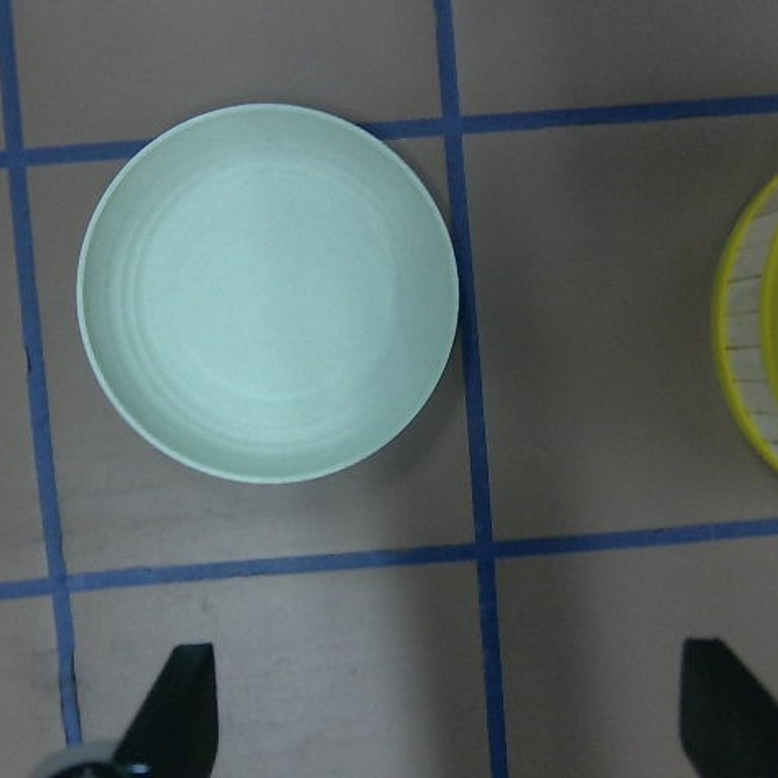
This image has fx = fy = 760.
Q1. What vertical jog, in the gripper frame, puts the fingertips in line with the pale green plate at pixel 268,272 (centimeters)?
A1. 9.2 centimeters up

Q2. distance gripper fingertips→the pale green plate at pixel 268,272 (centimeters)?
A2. 29.7 centimeters

